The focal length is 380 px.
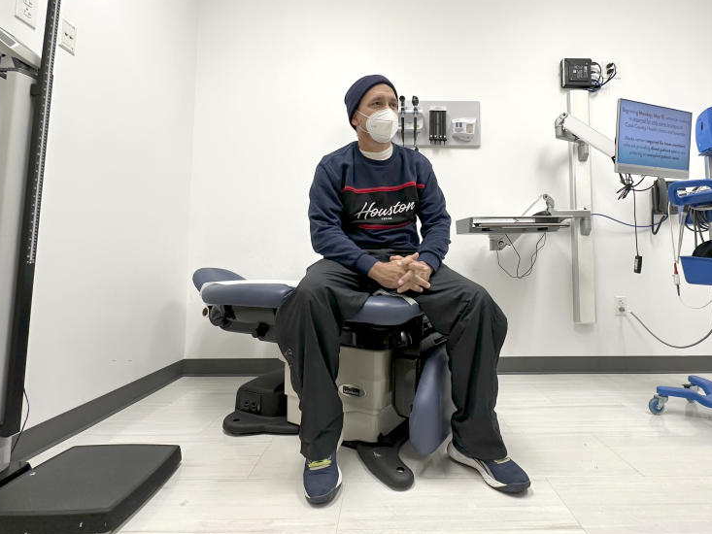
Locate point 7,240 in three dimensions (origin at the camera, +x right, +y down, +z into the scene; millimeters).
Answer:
(-814, -65, 976)

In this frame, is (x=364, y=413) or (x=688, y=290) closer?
(x=364, y=413)

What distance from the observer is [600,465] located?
106cm

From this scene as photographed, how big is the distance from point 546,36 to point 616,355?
75.8 inches

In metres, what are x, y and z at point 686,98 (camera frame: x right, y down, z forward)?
(1.99, -1.01, 2.10)

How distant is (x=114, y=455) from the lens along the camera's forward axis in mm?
1114

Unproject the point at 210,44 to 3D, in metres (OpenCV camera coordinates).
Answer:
(-0.84, -1.31, 2.28)

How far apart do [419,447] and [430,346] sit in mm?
330

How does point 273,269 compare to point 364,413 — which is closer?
point 364,413

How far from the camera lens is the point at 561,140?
2112 mm

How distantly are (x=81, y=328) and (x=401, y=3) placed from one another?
2317mm

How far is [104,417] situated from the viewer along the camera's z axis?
1.56 meters

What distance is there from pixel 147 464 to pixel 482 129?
2154mm

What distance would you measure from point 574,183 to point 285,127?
1695 mm

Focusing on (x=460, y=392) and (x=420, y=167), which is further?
(x=420, y=167)

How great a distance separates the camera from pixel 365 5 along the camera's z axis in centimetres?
223

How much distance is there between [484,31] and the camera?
2187 millimetres

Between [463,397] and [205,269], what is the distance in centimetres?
121

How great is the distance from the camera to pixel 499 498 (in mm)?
940

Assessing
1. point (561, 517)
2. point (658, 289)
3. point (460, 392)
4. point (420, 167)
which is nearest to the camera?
point (561, 517)

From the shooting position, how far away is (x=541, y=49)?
216 cm

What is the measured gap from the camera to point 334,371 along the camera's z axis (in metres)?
1.08

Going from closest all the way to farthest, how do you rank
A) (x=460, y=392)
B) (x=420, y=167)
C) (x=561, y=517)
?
(x=561, y=517) < (x=460, y=392) < (x=420, y=167)
